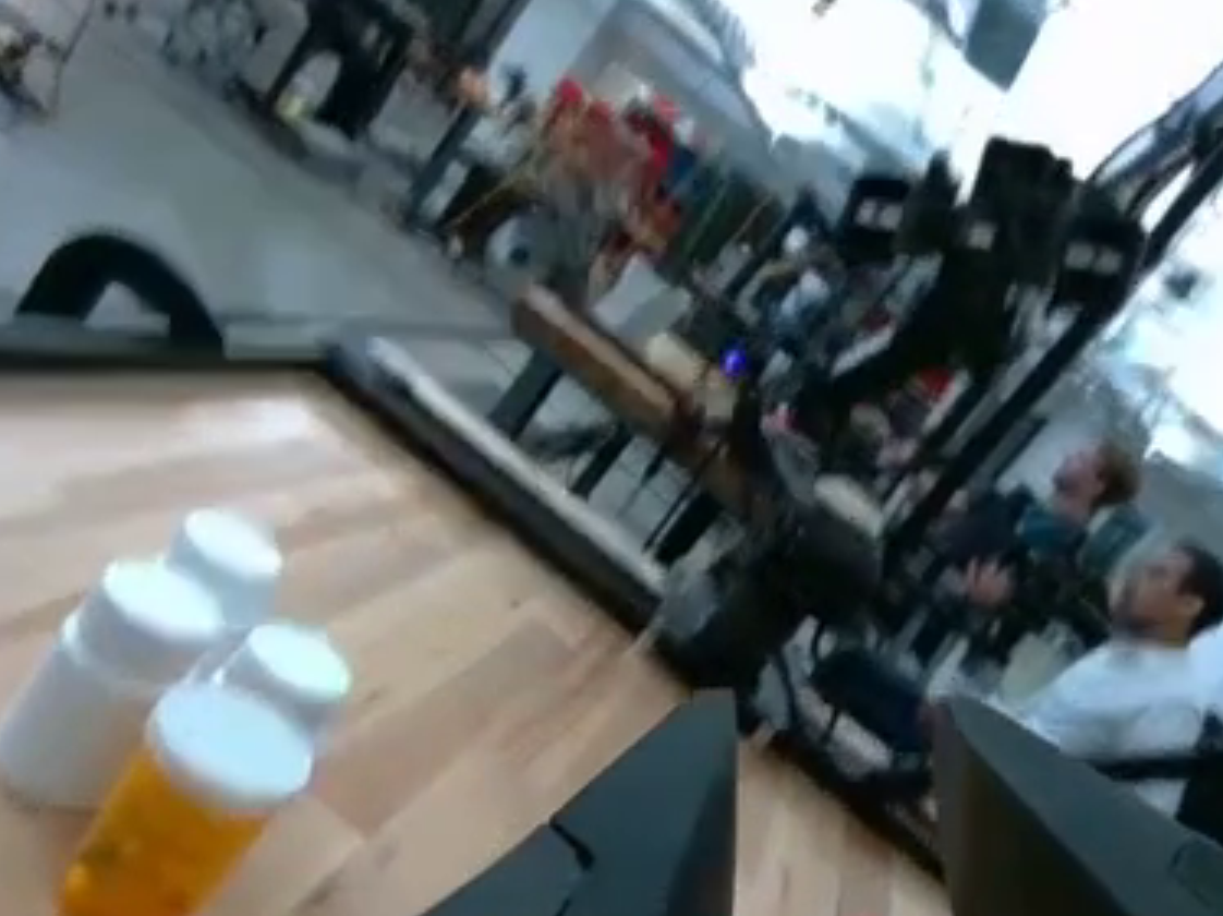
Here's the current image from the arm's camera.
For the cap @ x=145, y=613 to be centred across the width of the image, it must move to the right.
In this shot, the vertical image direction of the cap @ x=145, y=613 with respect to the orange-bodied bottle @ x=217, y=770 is up.
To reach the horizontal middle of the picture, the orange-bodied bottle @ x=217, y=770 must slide right.
